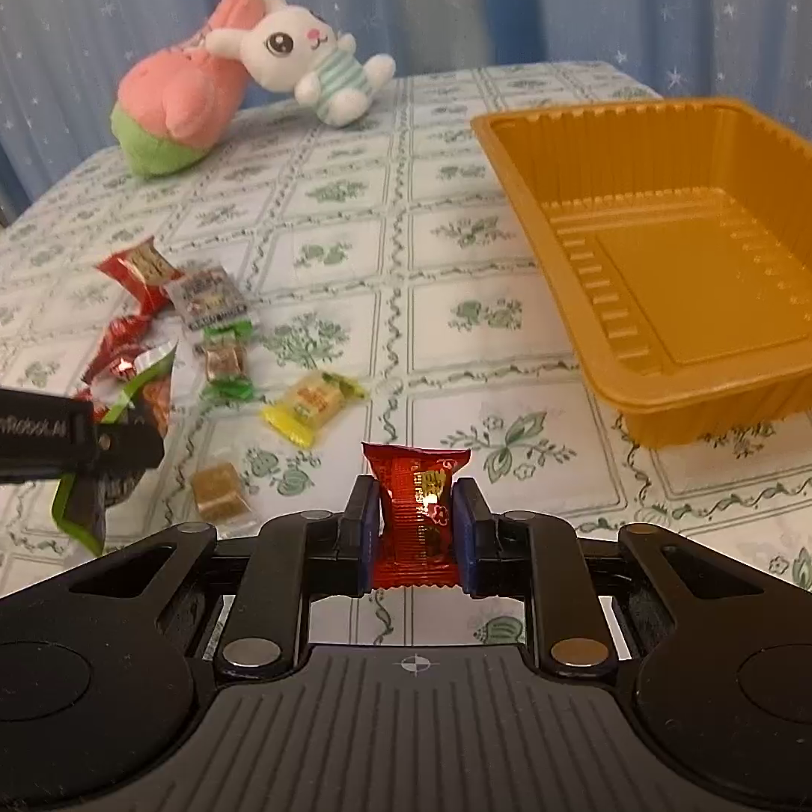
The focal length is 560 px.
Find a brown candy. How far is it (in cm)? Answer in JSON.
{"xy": [217, 490], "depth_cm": 21.6}
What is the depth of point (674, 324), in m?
0.262
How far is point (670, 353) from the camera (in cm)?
24.8
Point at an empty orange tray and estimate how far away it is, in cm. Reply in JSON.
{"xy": [738, 385], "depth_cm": 14.9}
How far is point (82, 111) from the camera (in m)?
0.935
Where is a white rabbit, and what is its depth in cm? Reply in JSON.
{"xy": [304, 57], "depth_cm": 50.3}
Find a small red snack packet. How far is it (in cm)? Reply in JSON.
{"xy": [417, 513], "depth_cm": 12.6}
